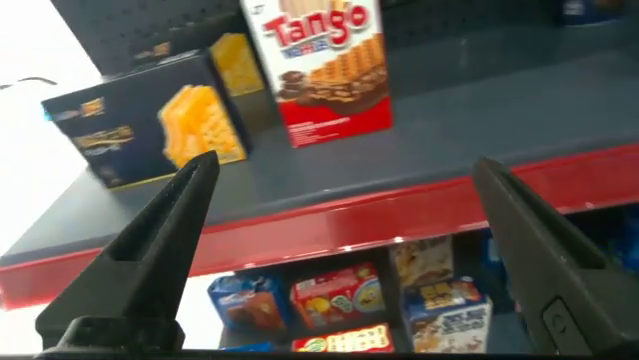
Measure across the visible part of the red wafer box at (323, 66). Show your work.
True size ≈ 9.9 cm
Endpoints: (266, 74), (386, 58)
Size in pixels = √((386 - 266)² + (74 - 58)²) = 121 px
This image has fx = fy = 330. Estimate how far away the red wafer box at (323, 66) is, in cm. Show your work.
Depth = focal length × true size / size in pixels = 330 × 9.9 / 121 = 27.0 cm
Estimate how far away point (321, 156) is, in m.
0.297
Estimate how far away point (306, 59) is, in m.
0.262
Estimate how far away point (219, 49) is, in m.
0.425
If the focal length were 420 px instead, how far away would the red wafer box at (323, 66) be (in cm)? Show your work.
Depth = focal length × true size / size in pixels = 420 × 9.9 / 121 = 34.4 cm
